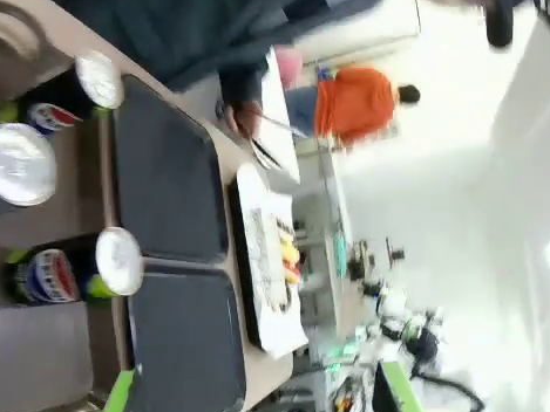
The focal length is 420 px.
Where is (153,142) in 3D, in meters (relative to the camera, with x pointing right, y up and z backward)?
(-0.183, 0.099, -0.618)

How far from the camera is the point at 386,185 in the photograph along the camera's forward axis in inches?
182.71

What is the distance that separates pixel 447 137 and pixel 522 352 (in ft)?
8.06

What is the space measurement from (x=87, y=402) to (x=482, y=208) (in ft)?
15.36

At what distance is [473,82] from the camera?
4078 millimetres

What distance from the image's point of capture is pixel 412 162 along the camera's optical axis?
4592 millimetres

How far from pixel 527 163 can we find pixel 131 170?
13.329 ft

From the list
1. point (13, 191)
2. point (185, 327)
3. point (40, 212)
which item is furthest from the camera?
point (185, 327)

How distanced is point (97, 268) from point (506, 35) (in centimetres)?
71.6

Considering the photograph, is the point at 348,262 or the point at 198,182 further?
the point at 348,262

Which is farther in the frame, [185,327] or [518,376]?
[518,376]

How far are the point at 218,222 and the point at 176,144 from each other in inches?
7.20

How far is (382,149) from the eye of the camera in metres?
4.68

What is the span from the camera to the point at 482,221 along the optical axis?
430.0cm

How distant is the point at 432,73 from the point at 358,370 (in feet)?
10.34

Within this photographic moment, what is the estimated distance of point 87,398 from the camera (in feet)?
1.19

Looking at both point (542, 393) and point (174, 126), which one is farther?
point (542, 393)

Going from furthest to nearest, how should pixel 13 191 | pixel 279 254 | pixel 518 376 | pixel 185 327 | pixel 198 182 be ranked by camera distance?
pixel 518 376 > pixel 279 254 > pixel 198 182 > pixel 185 327 > pixel 13 191

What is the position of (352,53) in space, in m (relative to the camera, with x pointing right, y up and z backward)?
(0.828, 1.638, -4.284)

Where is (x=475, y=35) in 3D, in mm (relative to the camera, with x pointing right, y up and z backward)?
(2018, 1757, -3735)

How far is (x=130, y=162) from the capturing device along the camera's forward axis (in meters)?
0.55

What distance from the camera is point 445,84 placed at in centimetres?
420.9

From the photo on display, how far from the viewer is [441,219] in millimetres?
4434
